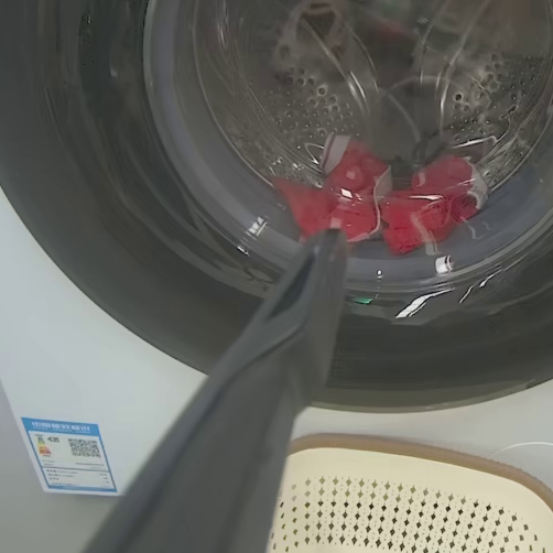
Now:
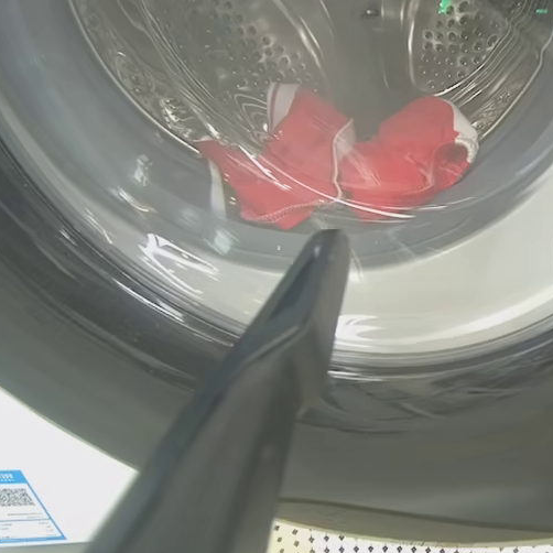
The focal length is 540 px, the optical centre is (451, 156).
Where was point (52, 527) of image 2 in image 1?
[108, 478]
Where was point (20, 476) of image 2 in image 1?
[95, 429]
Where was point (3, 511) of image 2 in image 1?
[73, 460]
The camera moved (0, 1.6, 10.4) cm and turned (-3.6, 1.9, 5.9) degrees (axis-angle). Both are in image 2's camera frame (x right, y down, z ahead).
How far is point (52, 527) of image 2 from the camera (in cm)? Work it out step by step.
Same point in image 1: (108, 478)
Lens distortion: too large to triangulate
Depth: about 39.8 cm
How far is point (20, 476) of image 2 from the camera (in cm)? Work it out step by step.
Same point in image 1: (95, 429)
Lens distortion: too large to triangulate
Depth: about 36.4 cm
